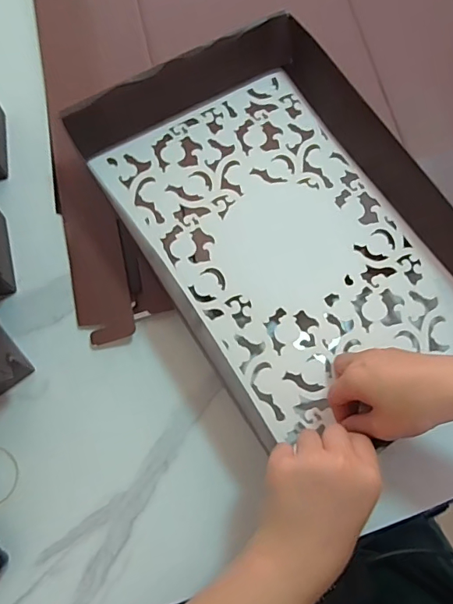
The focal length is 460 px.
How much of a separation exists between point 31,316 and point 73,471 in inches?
5.99

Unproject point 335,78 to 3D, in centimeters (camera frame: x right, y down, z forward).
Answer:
(11.4, -23.2, 46.8)

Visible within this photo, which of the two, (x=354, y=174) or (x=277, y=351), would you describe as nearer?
(x=277, y=351)

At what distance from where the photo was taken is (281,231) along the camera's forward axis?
47.5cm

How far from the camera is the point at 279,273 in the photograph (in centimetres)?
46.4

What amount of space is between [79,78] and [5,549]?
1.592 feet

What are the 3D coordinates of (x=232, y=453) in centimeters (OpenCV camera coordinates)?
(0.8, 14.1, 43.4)

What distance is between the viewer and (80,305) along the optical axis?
47.5cm

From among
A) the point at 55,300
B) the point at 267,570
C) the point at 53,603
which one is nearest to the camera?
the point at 267,570

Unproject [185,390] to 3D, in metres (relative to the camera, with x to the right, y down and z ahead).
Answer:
(-0.036, 0.084, 0.453)

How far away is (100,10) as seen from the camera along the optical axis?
0.580 m

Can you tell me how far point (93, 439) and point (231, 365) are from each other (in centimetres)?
14.4

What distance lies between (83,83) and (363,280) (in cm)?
39.2

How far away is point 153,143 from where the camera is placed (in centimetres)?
51.1

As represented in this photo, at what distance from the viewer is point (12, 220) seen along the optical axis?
50.8 cm

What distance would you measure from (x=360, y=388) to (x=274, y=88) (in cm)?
35.9

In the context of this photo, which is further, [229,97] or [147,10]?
[147,10]

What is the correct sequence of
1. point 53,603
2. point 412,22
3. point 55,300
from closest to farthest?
point 53,603, point 55,300, point 412,22

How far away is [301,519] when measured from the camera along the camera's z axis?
0.994ft

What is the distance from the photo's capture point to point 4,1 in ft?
1.958

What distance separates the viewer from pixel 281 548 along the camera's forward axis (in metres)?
0.301

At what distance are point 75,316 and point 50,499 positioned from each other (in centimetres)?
16.5
